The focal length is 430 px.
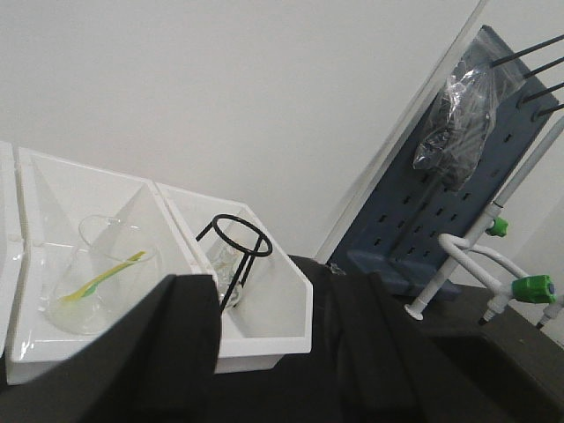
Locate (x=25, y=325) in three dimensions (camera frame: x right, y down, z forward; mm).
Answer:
(-182, 96, 329)

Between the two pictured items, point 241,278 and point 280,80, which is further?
point 280,80

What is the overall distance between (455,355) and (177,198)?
765mm

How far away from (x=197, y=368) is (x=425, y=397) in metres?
0.041

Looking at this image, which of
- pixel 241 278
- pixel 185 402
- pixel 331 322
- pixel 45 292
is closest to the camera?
pixel 185 402

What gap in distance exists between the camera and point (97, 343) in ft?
0.276

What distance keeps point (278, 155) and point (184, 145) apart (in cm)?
16.9

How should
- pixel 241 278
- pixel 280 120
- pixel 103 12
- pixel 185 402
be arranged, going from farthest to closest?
pixel 280 120, pixel 241 278, pixel 103 12, pixel 185 402

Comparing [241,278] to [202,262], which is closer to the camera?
[202,262]

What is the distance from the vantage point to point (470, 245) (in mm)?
866

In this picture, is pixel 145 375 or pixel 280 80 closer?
pixel 145 375

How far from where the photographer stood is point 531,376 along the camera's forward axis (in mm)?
962

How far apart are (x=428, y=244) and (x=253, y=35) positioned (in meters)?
0.712

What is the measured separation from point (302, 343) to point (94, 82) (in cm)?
40.0

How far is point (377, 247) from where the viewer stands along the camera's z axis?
3.176 feet

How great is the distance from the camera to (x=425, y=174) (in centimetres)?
90.3

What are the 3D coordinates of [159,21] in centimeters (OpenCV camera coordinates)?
(-13.1, -21.4, 52.8)

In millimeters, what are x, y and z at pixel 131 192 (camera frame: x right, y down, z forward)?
(-173, -6, 553)

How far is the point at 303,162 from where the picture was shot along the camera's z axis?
76.5 centimetres

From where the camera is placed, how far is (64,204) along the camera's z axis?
1.684 feet

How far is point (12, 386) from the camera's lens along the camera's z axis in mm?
361

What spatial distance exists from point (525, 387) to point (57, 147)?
1041 millimetres

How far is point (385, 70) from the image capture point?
73.9 cm
